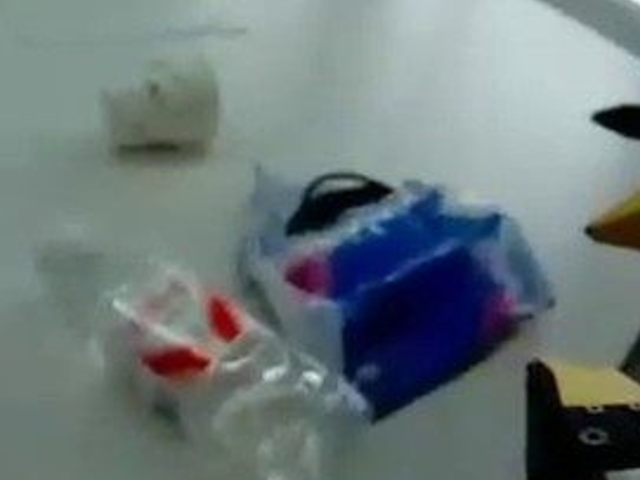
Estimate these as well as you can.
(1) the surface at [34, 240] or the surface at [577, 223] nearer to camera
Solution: surface at [34, 240]
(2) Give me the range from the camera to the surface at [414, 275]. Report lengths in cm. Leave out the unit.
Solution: 26.3
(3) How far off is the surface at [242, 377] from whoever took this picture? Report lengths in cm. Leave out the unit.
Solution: 19.6
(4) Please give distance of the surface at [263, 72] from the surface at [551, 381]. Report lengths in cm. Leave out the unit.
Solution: 48.5
